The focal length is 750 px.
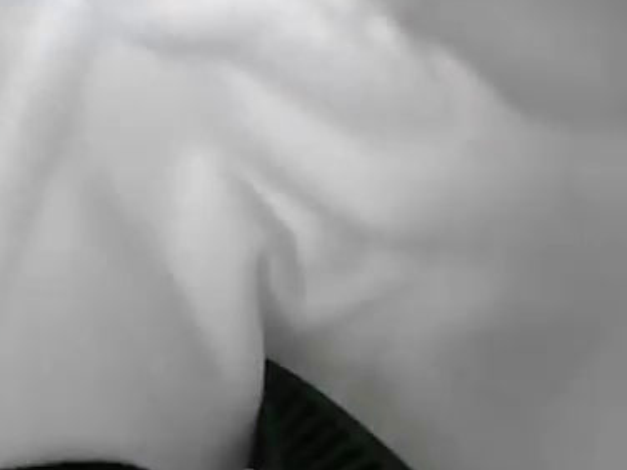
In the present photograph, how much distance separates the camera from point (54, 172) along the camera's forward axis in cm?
12.5

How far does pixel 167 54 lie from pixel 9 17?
0.083 ft

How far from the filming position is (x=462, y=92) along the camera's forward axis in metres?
0.131

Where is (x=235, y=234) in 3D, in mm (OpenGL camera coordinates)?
(-14, 0, -134)

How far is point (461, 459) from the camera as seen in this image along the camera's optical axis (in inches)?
6.45

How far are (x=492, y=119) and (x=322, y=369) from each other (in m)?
0.058

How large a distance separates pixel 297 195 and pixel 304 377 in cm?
3.9

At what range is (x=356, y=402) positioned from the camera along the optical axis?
0.156 m

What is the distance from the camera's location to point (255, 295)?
13.7cm

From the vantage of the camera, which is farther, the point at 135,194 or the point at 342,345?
the point at 342,345

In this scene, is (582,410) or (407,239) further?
(582,410)

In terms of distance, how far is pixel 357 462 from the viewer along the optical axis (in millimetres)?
114

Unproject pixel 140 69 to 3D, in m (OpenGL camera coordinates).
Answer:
(-0.029, 0.028, -0.124)

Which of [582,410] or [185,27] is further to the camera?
[582,410]

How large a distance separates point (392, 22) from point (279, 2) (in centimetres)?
1.9

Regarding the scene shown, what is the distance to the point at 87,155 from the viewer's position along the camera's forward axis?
12.6 centimetres

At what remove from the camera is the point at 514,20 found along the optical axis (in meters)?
0.121

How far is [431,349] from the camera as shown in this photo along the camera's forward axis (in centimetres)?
15.2

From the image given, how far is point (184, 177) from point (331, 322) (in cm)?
4.1

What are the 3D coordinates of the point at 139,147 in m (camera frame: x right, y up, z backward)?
(-0.030, 0.015, -0.128)
